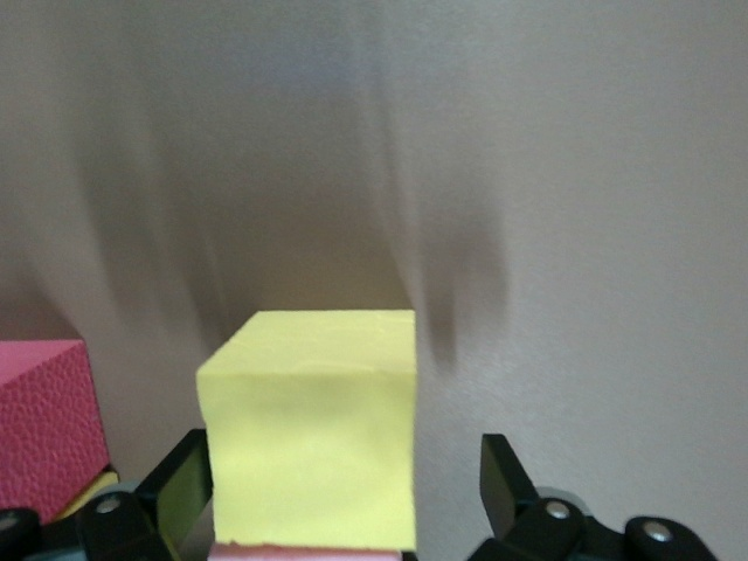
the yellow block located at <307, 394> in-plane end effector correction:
left 0.3 in / up 1.5 in
